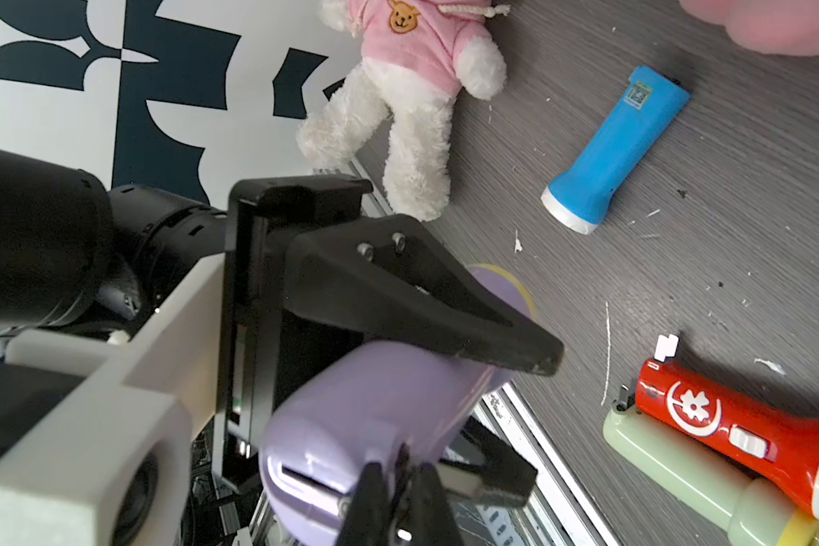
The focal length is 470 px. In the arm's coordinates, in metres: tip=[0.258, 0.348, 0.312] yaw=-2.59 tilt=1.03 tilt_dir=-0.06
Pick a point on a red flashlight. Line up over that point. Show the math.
Red flashlight: at (814, 456)
Going straight down, the gripper lands at: (413, 485)
Offset right in the image: about 0.003 m
Offset up in the image: about -0.055 m (measured parallel to the ground, though from here the point appears above the landing spot)
Image right, in the arm's axes = (cos(yaw), sin(yaw)) = (cos(-2.59), sin(-2.59)) = (-0.852, -0.524)
Image up, in the arm's axes = (-sin(yaw), cos(yaw)) = (0.524, -0.852)
Move = offset right * image right + offset up * image up = 0.003 * (-0.852, -0.524) + (-0.055) * (0.524, -0.852) = (-0.031, 0.045) m
Goal = tip + move = (0.258, 0.348) + (-0.031, 0.045) = (0.227, 0.393) m
Distance to move = sqrt((-0.031)^2 + 0.045^2) = 0.055 m
Lined up to begin with (within 0.02 m)? 0.055 >= 0.02, so no
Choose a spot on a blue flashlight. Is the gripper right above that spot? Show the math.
Blue flashlight: at (576, 197)
Going straight down, the gripper lands at: (413, 485)
Offset right in the image: about -0.131 m (measured parallel to the ground, though from here the point appears right of the landing spot)
Offset up in the image: about 0.079 m
Image right, in the arm's axes = (cos(yaw), sin(yaw)) = (cos(-2.59), sin(-2.59)) = (-0.852, -0.524)
Image up, in the arm's axes = (-sin(yaw), cos(yaw)) = (0.524, -0.852)
Move = offset right * image right + offset up * image up = -0.131 * (-0.852, -0.524) + 0.079 * (0.524, -0.852) = (0.153, 0.001) m
Goal = tip + move = (0.258, 0.348) + (0.153, 0.001) = (0.411, 0.349) m
Distance to move = sqrt(0.153^2 + 0.001^2) = 0.153 m
Lined up (within 0.02 m)? 0.153 >= 0.02, so no
